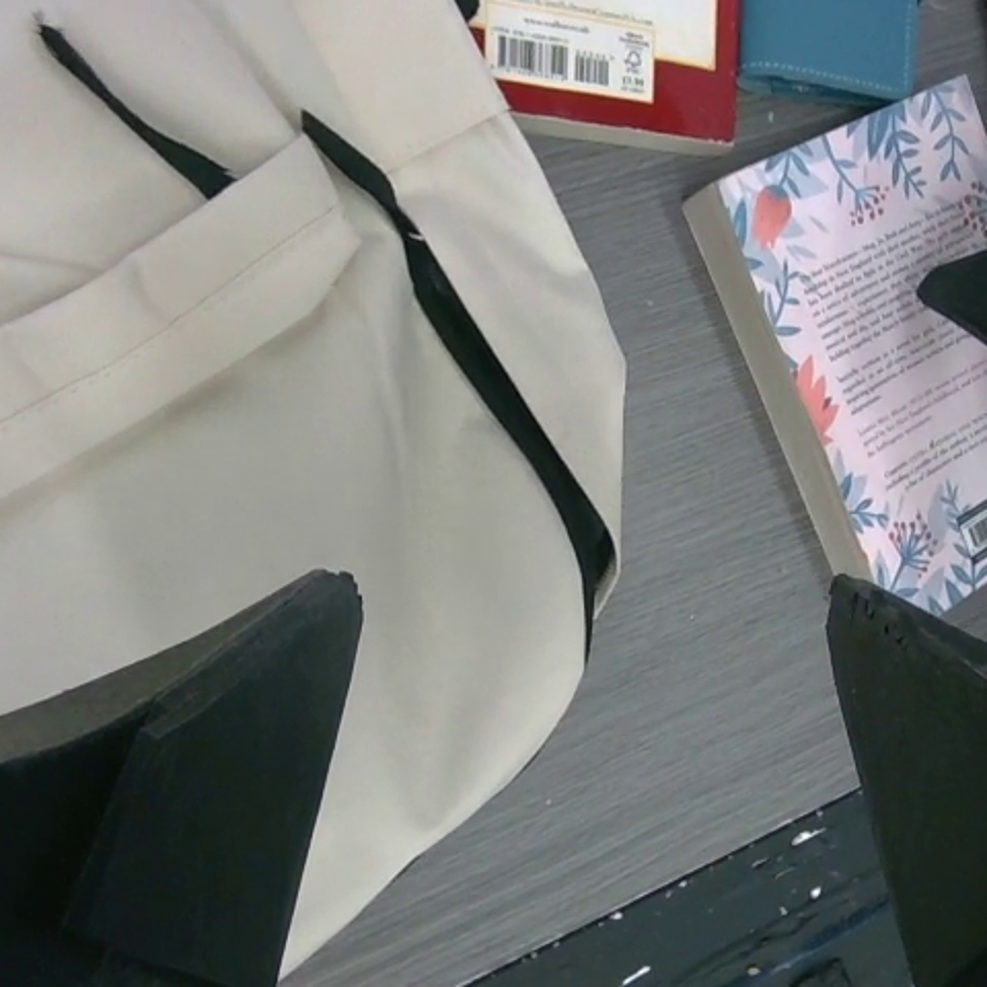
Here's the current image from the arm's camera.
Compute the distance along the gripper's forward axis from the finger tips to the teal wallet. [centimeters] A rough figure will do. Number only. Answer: 24
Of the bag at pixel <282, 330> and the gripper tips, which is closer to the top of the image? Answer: the bag at pixel <282, 330>
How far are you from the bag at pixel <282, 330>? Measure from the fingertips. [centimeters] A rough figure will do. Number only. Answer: 14
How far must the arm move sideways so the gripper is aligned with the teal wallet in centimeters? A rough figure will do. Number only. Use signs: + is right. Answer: 8
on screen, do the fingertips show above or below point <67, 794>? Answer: above
